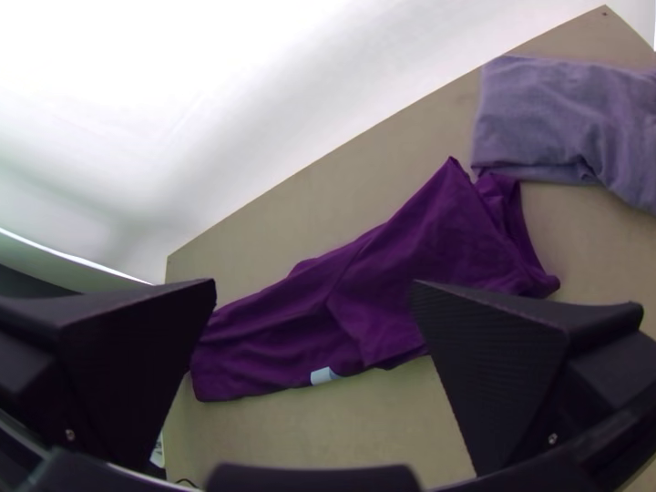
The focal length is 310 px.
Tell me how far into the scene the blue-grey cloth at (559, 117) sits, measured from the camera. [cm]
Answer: 23
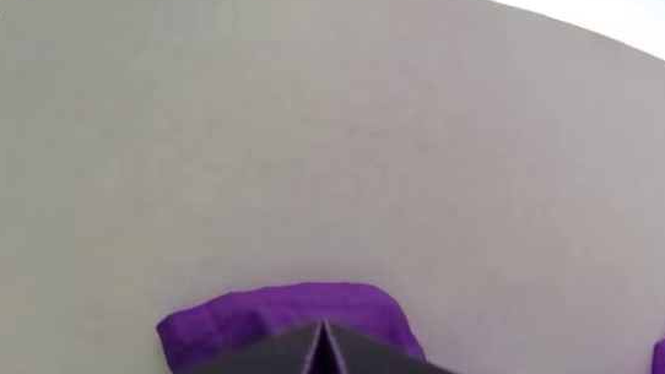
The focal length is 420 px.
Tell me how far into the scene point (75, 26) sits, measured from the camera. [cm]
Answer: 26
